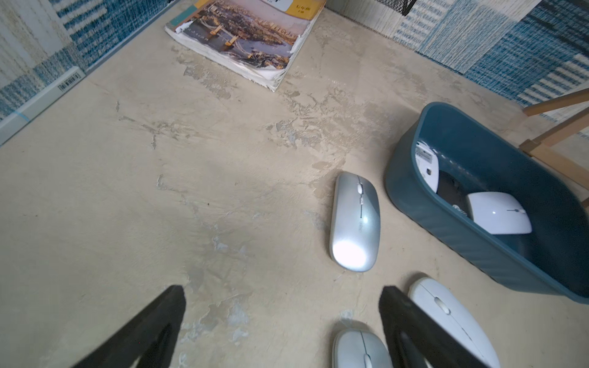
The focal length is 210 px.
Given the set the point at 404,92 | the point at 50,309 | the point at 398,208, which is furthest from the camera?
the point at 404,92

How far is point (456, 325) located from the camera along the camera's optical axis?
203 millimetres

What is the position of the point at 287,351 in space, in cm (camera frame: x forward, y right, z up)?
(18.0, 0.3, -14.1)

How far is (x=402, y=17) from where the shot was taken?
437 mm

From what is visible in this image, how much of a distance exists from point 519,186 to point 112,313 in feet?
1.636

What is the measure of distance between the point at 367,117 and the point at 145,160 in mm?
307

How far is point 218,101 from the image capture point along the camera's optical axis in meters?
0.270

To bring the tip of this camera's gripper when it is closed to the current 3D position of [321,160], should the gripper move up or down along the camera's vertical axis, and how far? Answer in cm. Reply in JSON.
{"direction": "up", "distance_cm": 7.3}

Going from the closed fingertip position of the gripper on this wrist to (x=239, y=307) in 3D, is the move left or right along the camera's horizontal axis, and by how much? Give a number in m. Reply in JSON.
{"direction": "left", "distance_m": 0.041}

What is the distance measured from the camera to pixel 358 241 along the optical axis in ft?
0.697

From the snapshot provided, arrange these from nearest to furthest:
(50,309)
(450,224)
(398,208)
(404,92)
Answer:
1. (50,309)
2. (450,224)
3. (398,208)
4. (404,92)

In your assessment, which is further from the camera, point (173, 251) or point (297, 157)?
point (297, 157)

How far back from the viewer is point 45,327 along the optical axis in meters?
0.150

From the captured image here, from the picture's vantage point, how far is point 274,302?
0.630ft

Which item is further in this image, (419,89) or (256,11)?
(419,89)

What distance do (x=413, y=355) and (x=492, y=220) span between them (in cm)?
28.8

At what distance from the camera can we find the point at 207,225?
0.673 feet

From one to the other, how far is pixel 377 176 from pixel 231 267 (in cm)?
21.4

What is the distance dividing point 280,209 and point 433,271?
19.7cm

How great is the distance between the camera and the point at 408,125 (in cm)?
34.3

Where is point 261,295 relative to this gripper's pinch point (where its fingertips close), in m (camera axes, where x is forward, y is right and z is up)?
(0.097, -0.022, -0.051)

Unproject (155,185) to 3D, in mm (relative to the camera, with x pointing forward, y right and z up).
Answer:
(209, -130, -7)

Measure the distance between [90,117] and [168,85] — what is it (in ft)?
0.290

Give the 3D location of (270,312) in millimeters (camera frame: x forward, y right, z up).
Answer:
(188, -13, -114)

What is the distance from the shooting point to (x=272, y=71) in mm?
293

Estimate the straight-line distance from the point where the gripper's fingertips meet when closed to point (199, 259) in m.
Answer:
0.126
